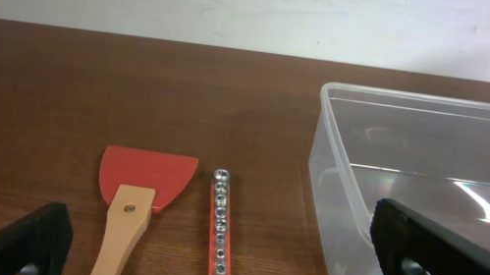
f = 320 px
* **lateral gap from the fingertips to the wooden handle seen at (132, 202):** Left 7.9 cm.
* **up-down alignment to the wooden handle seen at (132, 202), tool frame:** Down 12.6 cm.
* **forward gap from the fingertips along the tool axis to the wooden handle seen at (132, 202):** 14.0 cm.
